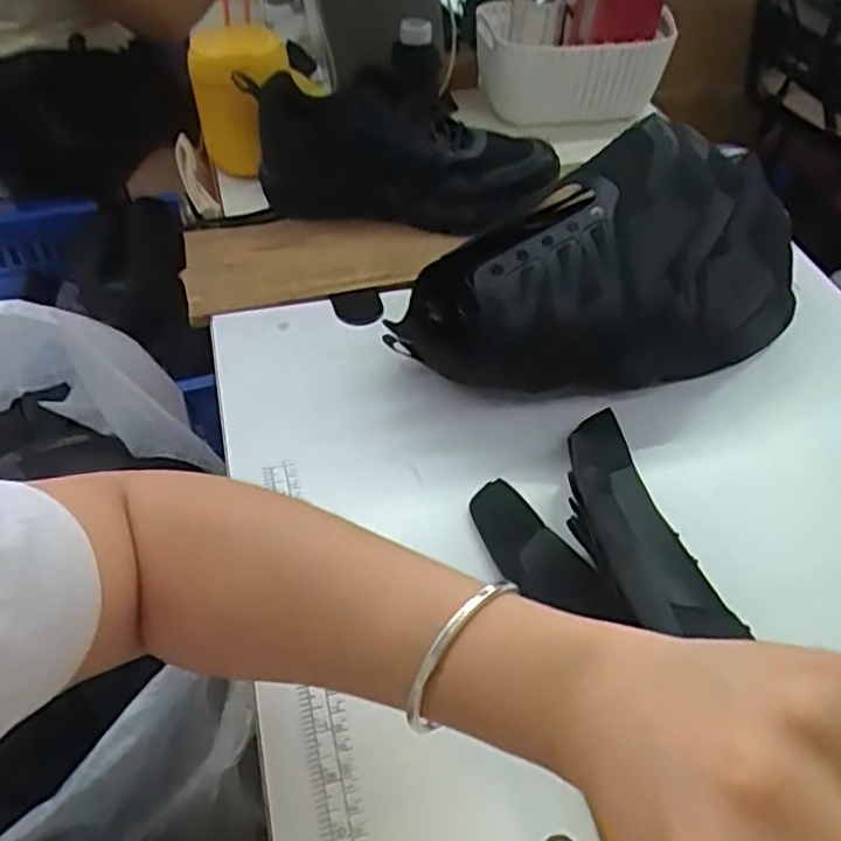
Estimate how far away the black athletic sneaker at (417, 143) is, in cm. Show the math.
Edges: (259, 135), (560, 165)
Actual size across the view: about 27.2 cm
Apparent size = sqrt((560 - 259)^2 + (165 - 135)^2) = 302 px
Focal length: about 740 px
Depth = focal length * actual size / apparent size = 740 * 27.2 / 302 = 66.6 cm
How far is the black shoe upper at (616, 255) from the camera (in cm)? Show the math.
Edges: (442, 375), (757, 159)
Actual size across the view: about 26.7 cm
Apparent size = sqrt((757 - 442)^2 + (375 - 159)^2) = 382 px
Depth = focal length * actual size / apparent size = 740 * 26.7 / 382 = 51.7 cm
